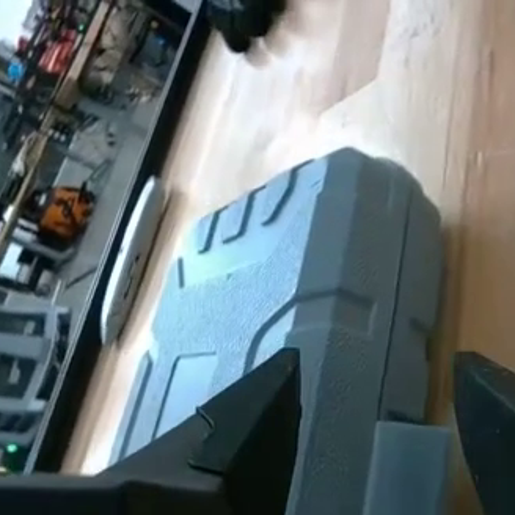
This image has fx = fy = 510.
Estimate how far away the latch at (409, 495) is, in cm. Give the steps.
Real span ≈ 1.8 cm
Endpoints: (367, 492), (445, 499)
Span in the image = √((445 - 367)² + (499 - 492)²) = 78 px
Distance = focal length × real span / span in the image = 510 × 1.8 / 78 = 11.8 cm
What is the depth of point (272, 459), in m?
0.079
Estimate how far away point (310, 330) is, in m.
0.124
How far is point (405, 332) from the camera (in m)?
0.134
